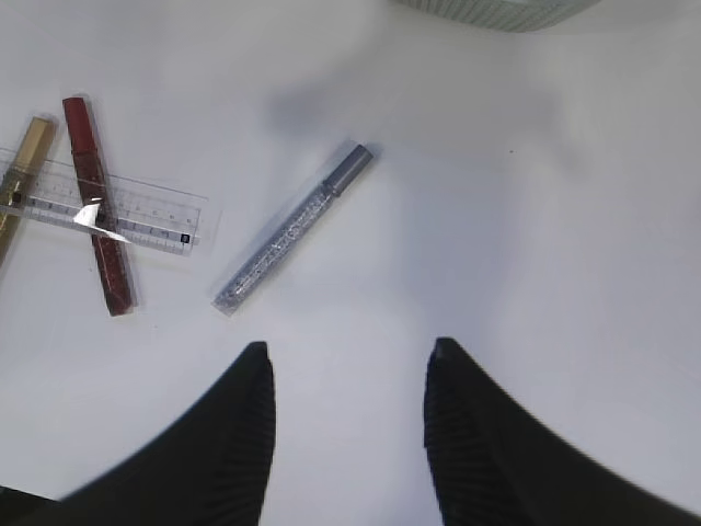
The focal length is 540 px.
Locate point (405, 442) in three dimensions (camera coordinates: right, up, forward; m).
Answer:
(0.032, -0.122, 0.330)

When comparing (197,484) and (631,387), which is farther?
(631,387)

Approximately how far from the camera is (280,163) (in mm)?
323

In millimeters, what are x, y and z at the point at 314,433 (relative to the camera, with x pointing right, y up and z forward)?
(-24, -117, 331)

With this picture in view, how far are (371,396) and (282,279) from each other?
0.294 ft

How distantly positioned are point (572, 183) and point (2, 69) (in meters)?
0.346

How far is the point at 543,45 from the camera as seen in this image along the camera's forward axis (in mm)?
316

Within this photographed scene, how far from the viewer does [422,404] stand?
32.9cm

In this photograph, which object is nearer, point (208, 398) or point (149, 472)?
point (149, 472)

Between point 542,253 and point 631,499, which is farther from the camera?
point 542,253

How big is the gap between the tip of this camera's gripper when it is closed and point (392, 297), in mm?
206

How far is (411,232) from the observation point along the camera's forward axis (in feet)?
1.061

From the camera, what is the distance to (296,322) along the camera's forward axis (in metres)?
0.328

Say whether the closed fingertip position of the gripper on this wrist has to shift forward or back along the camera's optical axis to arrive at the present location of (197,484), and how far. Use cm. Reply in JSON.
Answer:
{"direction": "back", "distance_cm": 5.3}

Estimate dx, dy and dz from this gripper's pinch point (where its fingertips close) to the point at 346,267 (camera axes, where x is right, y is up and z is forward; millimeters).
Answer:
(-3, 10, 204)

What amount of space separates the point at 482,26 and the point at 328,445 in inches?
10.50

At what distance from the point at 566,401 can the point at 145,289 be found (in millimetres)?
264

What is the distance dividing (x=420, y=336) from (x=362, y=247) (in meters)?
0.065

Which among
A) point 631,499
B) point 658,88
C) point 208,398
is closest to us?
point 631,499

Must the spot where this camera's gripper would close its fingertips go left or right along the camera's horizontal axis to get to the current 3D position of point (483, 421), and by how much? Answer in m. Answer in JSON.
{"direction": "right", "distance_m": 0.021}

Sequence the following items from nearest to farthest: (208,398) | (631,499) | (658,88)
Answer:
(631,499), (208,398), (658,88)

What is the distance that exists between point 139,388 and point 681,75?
1.222 feet

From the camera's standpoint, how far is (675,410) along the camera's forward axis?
0.325 m

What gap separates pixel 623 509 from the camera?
61 millimetres

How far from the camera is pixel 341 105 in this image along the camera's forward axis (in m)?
0.320

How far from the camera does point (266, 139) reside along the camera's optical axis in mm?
322

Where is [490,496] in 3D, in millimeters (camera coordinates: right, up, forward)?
(19, -35, 75)
